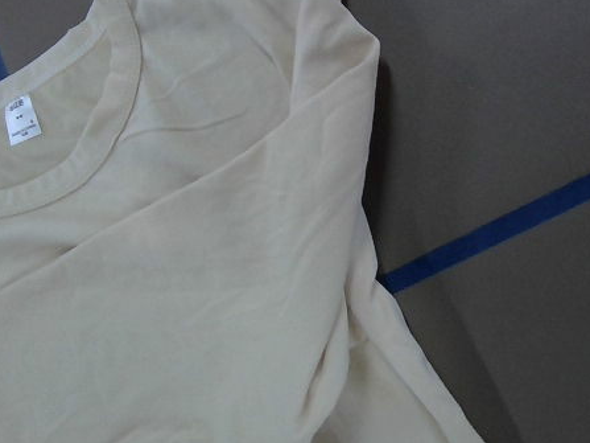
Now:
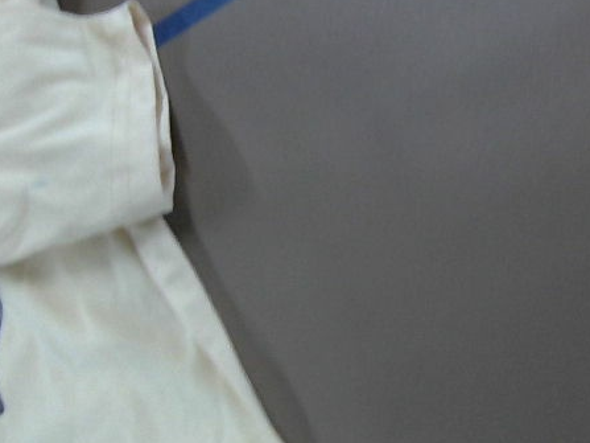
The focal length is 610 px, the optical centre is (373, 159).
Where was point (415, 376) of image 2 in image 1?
out of view
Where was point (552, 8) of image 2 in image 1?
out of view
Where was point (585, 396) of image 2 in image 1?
out of view
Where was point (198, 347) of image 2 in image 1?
out of view
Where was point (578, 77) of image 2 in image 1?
out of view
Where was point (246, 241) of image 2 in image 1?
out of view
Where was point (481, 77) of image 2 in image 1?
out of view
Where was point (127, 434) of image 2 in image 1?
out of view
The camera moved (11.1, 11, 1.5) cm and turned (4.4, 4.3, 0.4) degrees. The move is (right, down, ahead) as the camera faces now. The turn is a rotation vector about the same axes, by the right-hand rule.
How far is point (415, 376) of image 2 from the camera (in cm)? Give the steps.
Match in image 1: out of view, so can't triangulate
Depth: about 21.1 cm
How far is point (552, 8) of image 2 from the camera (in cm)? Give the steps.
Match in image 1: out of view, so can't triangulate
Depth: about 21.3 cm
